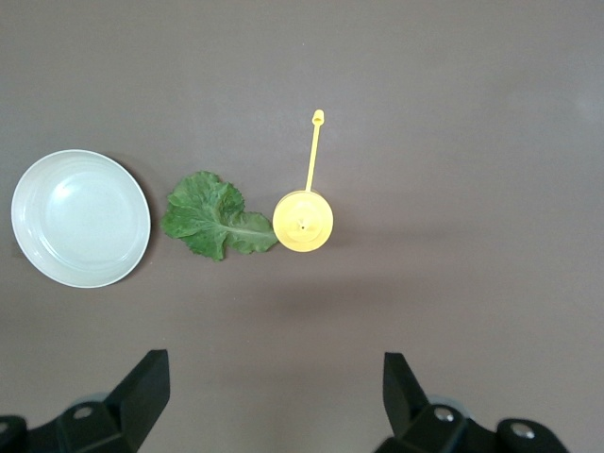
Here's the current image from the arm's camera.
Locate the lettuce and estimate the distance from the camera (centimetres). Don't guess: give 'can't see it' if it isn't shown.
(211,215), 52.1 centimeters
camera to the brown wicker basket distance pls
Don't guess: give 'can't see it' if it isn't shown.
can't see it
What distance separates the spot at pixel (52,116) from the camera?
around 51.8 centimeters
